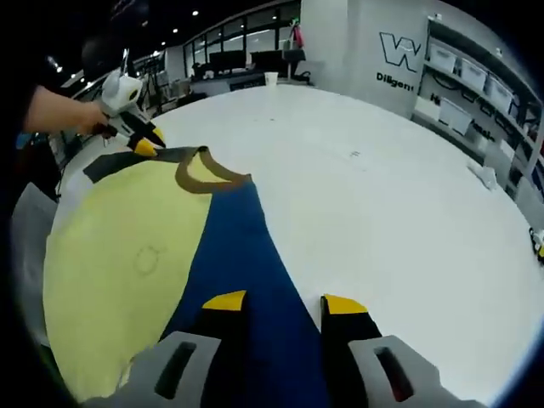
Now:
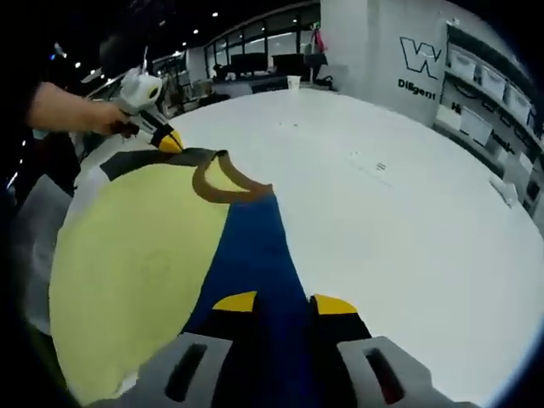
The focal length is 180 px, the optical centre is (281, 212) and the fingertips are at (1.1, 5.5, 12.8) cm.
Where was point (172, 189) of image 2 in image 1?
[155, 185]
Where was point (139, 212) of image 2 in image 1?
[126, 209]
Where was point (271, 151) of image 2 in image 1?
[250, 145]
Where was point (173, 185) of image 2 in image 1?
[157, 181]
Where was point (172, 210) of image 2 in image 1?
[158, 204]
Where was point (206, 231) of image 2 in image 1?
[191, 220]
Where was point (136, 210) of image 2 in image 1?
[123, 208]
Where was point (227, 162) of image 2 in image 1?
[208, 157]
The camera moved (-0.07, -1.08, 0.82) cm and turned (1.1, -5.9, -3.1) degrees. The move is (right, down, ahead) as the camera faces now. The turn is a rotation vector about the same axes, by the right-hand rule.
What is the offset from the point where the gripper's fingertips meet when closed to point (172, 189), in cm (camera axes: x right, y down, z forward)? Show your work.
In image 1: (155, 185)
Lens distortion: too large to triangulate
Depth by eye ≈ 20.8 cm
Right of the camera ≈ -14.7 cm
Down from the camera ≈ -3.0 cm
From the fingertips = (right, down, depth) - fingertips = (-14.7, -3.0, 20.8) - (1.1, 5.5, 12.8) = (-15.8, -8.5, 8.0) cm
Between the fingers? no
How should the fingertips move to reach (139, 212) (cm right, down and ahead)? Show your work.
In image 1: (126, 209)
Lens distortion: too large to triangulate
Depth by eye ≈ 18.2 cm
Right of the camera ≈ -18.5 cm
Down from the camera ≈ 0.0 cm
From the fingertips = (right, down, depth) - fingertips = (-18.5, 0.0, 18.2) - (1.1, 5.5, 12.8) = (-19.6, -5.5, 5.4) cm
Between the fingers? no
